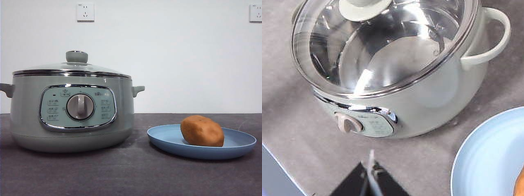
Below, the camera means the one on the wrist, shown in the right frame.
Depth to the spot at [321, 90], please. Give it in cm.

38.2 cm, roughly.

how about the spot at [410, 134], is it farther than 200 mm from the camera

yes

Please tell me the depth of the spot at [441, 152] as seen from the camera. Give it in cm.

42.6 cm.

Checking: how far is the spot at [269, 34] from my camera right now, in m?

It's roughly 0.655 m from the lens.

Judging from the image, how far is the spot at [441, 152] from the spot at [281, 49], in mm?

It's about 385 mm.

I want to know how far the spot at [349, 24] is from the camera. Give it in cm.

47.8 cm.

